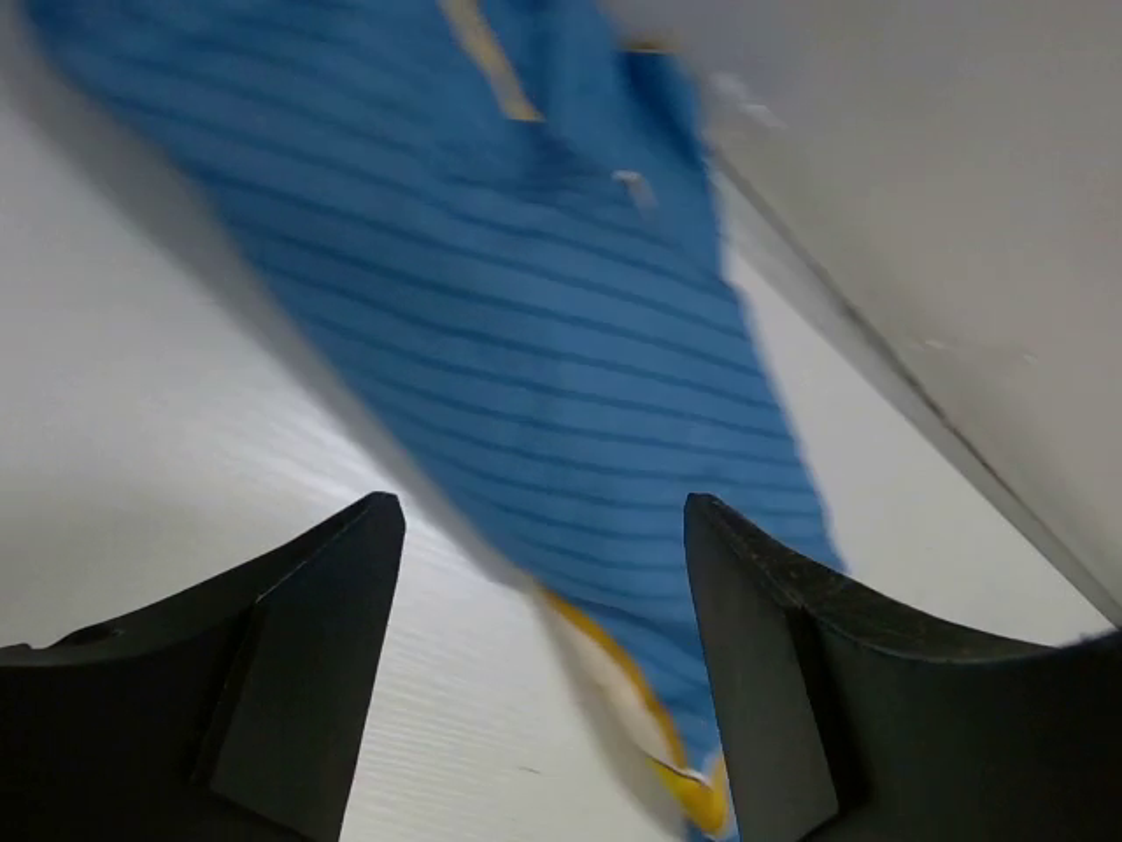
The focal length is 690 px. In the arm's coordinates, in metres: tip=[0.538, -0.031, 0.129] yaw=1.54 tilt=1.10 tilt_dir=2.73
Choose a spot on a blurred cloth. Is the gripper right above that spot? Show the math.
Blurred cloth: at (528, 299)
Spot straight below the gripper: (372, 502)
Offset right in the picture ≈ 0.057 m
Offset up in the picture ≈ 0.077 m
Picture right, in the arm's axes = (cos(yaw), sin(yaw)) = (cos(1.54), sin(1.54)) = (0.031, 1.000)
Picture up, in the arm's axes = (-sin(yaw), cos(yaw)) = (-1.000, 0.031)
Move = offset right × picture right + offset up × picture up = 0.057 × (0.031, 1.000) + 0.077 × (-1.000, 0.031) = (-0.075, 0.059) m
Target = tip + move = (0.538, -0.031) + (-0.075, 0.059) = (0.463, 0.028) m
Length of the move = √((-0.075)² + 0.059²) = 0.095 m
Lined up (within 0.02 m)? 0.095 ≥ 0.02, so no
